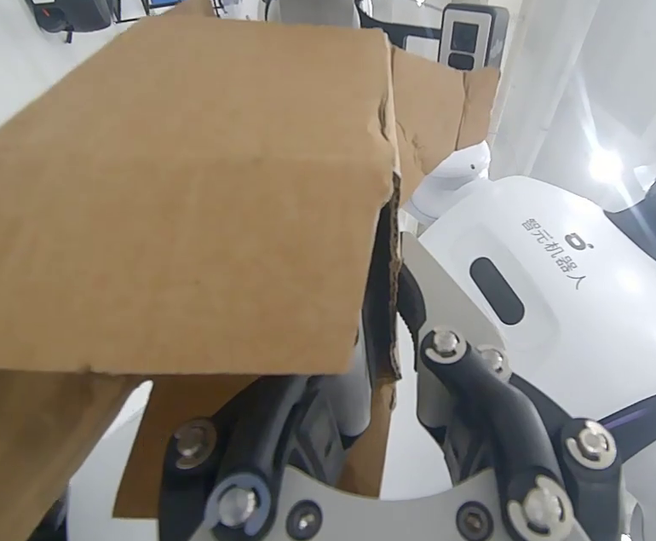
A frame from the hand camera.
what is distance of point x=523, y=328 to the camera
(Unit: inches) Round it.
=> 12
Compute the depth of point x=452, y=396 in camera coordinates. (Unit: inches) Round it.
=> 3
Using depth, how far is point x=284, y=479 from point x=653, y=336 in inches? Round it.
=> 14
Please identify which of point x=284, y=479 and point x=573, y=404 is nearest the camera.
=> point x=284, y=479
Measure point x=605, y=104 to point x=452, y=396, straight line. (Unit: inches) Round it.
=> 213
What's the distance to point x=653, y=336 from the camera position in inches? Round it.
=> 11
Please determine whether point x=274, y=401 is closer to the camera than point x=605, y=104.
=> yes
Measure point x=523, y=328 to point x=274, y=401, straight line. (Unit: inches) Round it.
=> 11
